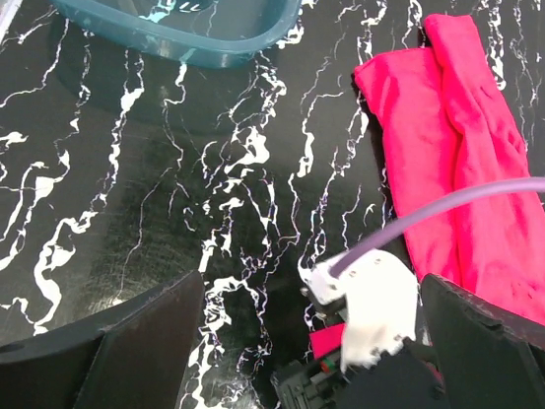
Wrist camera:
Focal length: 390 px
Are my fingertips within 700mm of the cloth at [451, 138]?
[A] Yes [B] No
[A]
